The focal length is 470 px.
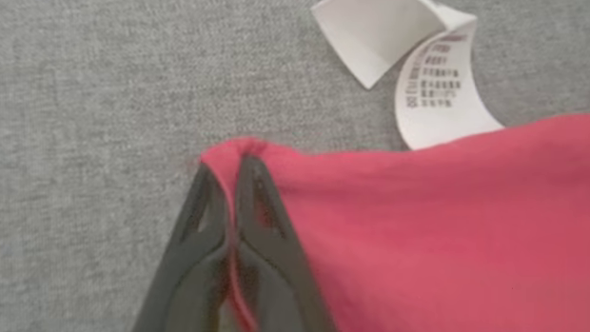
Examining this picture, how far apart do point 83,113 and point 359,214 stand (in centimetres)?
6.5

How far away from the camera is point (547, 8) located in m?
0.13

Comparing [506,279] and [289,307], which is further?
[506,279]

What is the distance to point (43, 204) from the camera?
93mm

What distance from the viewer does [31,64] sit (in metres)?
0.10

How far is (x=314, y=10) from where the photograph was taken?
11.1 centimetres

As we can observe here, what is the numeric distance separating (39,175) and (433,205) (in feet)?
0.28

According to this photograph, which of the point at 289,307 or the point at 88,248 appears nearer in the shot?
the point at 289,307

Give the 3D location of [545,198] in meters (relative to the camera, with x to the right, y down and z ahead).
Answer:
(0.055, 0.007, 0.112)

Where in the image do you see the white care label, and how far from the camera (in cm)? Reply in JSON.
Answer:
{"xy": [431, 70], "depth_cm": 11.2}

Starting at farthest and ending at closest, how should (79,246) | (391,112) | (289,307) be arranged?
(391,112), (79,246), (289,307)

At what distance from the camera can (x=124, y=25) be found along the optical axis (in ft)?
0.35

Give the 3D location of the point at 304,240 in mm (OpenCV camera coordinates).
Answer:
(2, 15, 98)

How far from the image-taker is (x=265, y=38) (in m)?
0.11

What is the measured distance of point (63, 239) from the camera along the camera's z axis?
0.304 ft

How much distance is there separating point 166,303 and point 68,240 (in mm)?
39

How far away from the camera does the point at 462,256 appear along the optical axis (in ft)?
0.34
